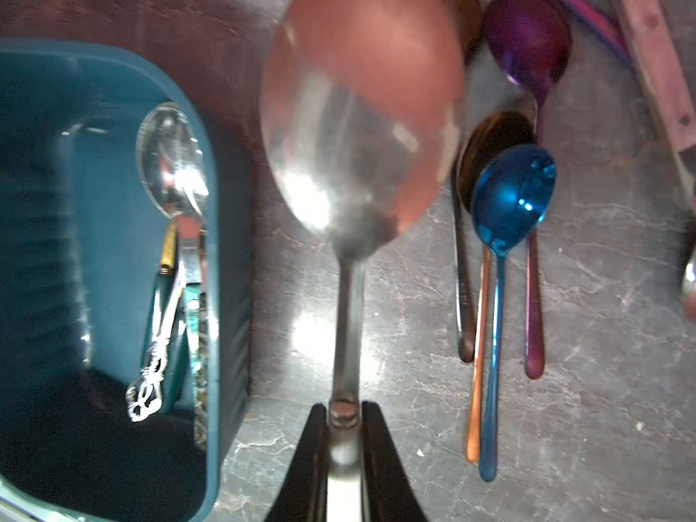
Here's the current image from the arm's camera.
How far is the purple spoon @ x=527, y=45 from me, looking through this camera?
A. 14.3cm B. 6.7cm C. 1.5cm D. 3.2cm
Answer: A
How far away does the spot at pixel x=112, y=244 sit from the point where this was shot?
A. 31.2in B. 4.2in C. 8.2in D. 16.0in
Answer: C
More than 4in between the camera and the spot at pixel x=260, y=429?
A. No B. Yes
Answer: B
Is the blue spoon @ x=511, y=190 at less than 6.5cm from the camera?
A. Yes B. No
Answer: B
